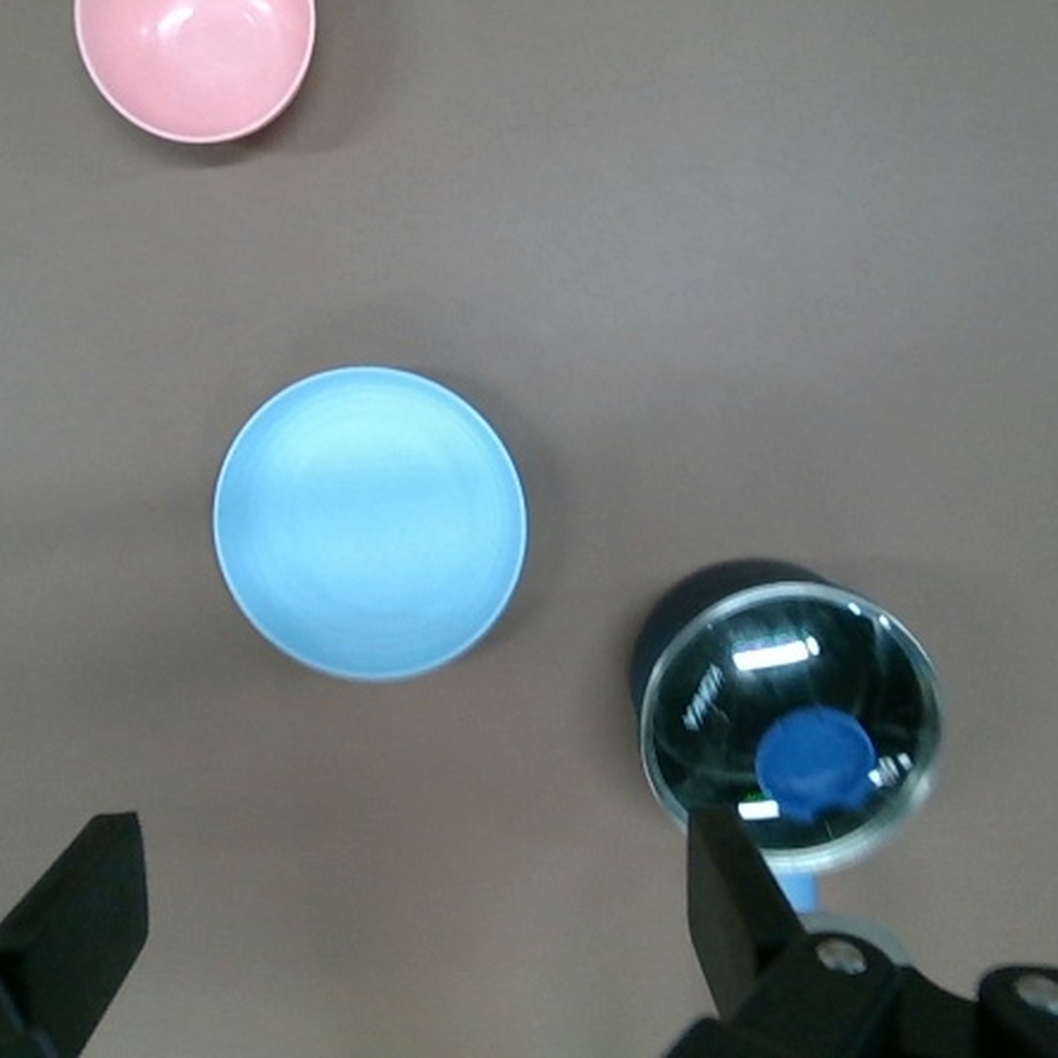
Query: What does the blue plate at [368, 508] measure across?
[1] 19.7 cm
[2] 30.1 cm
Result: [1]
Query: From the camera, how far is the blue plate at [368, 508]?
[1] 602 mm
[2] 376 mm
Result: [1]
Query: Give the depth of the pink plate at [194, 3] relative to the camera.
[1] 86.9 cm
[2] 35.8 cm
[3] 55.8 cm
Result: [3]
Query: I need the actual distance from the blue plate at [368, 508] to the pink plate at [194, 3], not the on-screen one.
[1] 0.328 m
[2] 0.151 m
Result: [1]
